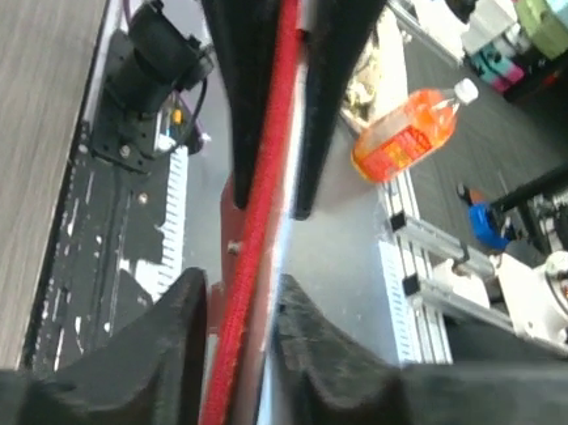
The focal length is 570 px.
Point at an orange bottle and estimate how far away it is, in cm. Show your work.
Location: (411, 132)
Edge pixels: (359, 169), (474, 84)
Apparent span = sqrt((474 - 359)^2 + (169 - 84)^2) = 143 px
True span: about 20.5 cm
Distance from the camera = focal length * true span / apparent span = 570 * 20.5 / 143 = 81.7 cm
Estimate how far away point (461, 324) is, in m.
0.871
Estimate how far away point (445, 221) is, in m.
3.021
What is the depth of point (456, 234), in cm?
303.6
